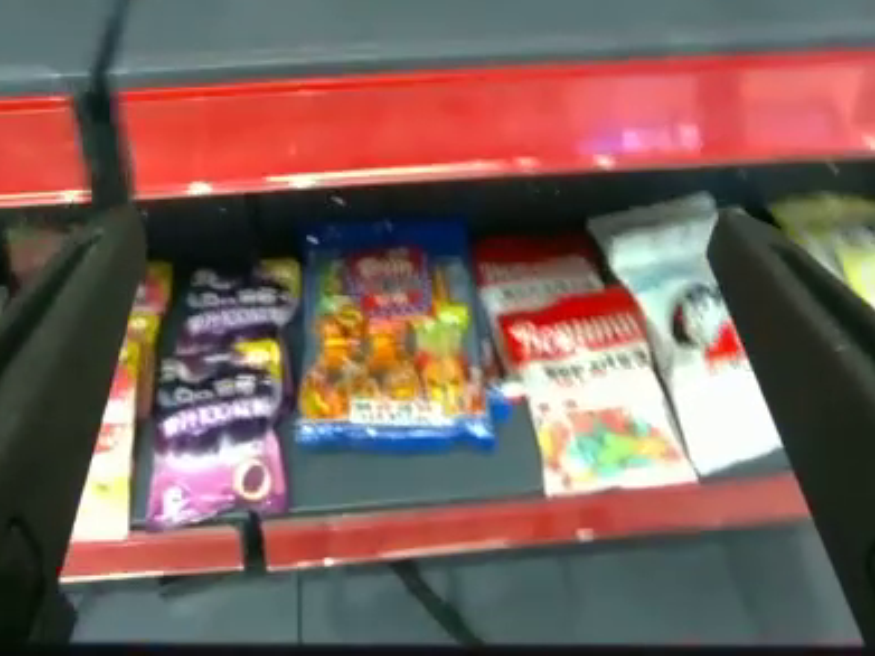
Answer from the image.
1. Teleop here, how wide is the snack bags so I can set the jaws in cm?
15.5 cm
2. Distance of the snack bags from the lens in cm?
62.8 cm
